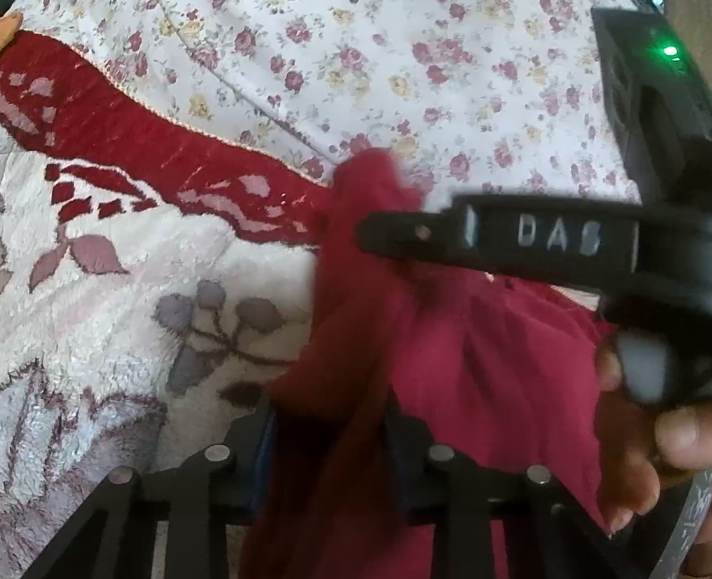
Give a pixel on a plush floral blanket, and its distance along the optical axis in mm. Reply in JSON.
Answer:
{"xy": [67, 294], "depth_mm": 137}

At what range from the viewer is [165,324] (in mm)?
141

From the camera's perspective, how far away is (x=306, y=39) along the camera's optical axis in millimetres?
262

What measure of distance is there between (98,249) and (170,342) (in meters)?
0.099

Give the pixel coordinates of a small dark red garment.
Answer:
[441, 363]

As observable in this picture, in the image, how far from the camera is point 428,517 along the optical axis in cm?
6.2

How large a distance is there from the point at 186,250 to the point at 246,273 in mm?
40

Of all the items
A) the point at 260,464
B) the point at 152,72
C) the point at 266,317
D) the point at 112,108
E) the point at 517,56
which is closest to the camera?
the point at 260,464

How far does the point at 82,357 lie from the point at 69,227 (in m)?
0.116

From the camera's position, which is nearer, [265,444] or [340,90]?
[265,444]

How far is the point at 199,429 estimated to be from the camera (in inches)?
4.93

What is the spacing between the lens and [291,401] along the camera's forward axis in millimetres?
106

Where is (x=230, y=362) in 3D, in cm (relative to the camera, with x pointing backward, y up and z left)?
(-15.4, -3.6, 6.3)

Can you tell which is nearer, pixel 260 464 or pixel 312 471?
pixel 260 464

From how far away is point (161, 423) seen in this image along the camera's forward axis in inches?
4.65

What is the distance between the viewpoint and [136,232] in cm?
18.5

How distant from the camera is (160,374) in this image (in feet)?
0.423

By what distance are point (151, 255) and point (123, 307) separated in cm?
4.3

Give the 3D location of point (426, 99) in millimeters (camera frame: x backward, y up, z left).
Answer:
(-300, 200, -77)
